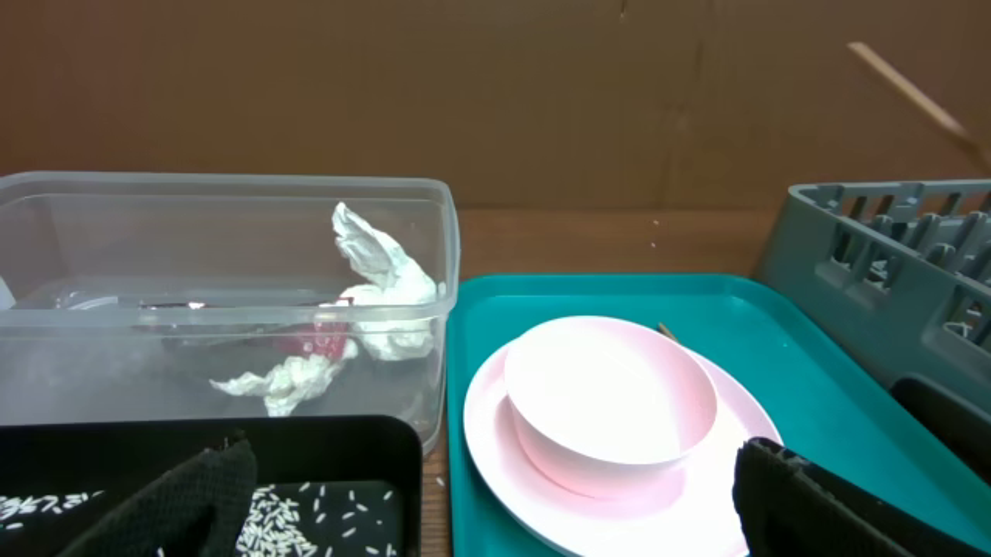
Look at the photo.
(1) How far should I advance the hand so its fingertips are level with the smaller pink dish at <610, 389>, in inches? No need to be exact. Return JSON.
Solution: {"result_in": 7}
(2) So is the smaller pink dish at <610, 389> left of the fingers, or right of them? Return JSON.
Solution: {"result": "right"}
